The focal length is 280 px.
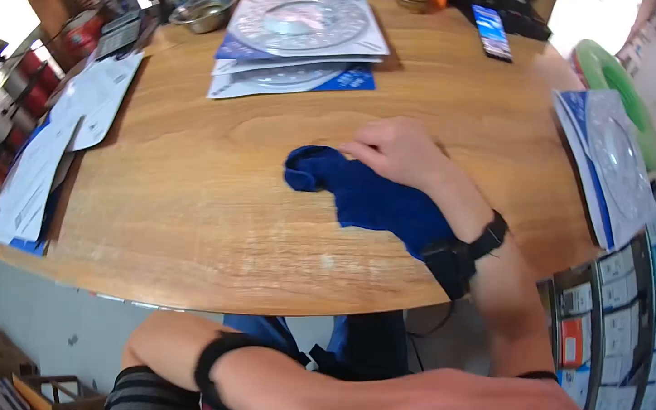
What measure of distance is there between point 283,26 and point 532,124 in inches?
18.50

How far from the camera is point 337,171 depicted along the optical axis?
12.27 inches

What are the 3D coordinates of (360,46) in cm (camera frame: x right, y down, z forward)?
(5.7, -25.0, 39.2)

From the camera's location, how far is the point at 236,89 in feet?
1.347

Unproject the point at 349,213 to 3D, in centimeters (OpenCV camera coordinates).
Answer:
(2.5, 0.9, 31.8)

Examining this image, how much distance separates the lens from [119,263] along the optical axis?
1.006 ft

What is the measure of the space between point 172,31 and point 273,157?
532 millimetres

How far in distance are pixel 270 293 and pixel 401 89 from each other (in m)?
0.355

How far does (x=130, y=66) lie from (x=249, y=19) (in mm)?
297

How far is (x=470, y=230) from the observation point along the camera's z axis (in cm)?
26.1

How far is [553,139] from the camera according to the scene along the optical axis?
0.356 metres

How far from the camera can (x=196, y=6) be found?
0.494 meters

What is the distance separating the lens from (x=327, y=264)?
30.8cm

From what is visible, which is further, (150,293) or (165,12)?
(165,12)

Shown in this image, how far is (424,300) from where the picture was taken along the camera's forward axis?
28.9 cm

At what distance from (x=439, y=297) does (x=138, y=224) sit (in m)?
0.399

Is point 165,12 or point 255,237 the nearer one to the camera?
point 255,237

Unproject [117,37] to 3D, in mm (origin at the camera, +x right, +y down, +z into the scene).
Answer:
(-546, -439, 474)

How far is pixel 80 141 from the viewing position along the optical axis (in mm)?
358

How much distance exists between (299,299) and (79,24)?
926 mm

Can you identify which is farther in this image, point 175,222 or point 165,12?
point 165,12
